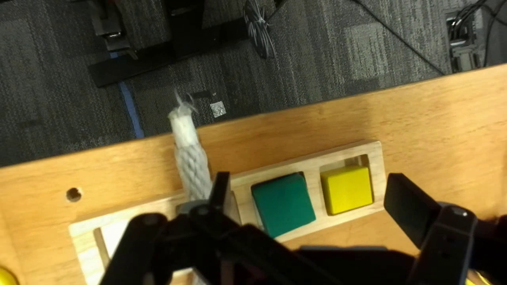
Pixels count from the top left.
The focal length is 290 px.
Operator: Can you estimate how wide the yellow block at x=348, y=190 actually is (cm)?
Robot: 4 centimetres.
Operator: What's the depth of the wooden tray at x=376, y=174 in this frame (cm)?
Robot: 21 centimetres.
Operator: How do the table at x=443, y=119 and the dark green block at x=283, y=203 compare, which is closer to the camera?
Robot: The dark green block.
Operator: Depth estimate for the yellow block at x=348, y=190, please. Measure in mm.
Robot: 207 millimetres.
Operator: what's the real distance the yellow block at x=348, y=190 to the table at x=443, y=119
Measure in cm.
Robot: 11 centimetres.
